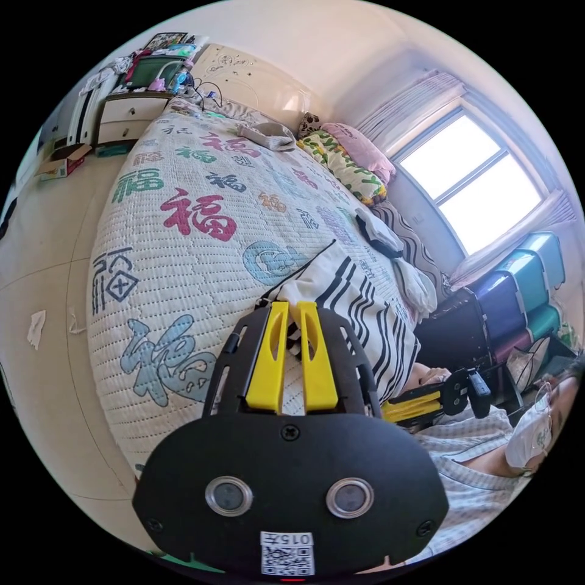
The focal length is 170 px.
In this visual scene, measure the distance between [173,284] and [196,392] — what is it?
0.113 m

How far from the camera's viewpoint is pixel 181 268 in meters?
0.171

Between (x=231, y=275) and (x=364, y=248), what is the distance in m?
0.540

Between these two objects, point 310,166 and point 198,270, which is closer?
point 198,270

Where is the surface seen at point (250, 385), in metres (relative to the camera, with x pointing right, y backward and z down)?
(-0.019, -0.067, 0.037)

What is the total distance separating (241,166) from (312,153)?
1214 millimetres

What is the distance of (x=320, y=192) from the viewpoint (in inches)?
25.25

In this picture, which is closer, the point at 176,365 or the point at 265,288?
the point at 176,365

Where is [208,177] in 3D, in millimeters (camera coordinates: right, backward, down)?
(-183, -279, -253)

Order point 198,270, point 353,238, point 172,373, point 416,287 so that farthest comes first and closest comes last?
point 416,287
point 353,238
point 198,270
point 172,373

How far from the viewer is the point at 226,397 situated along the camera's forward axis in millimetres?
61

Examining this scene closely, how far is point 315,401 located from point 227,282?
181mm

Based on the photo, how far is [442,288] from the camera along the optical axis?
3.789ft

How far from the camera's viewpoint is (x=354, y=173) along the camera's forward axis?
121.3 cm

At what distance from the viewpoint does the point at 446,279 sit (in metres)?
1.250

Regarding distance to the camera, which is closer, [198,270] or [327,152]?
[198,270]

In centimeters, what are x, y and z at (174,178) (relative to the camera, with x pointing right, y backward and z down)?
(-22.6, -22.5, -22.5)

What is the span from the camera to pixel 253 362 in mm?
76

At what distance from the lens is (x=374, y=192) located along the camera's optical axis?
1.227 metres

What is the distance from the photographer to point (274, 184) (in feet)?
1.365

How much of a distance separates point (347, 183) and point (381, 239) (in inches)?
36.06

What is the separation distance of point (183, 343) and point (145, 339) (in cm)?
3.7

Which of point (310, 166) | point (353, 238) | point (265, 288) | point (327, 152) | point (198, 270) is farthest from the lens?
point (327, 152)
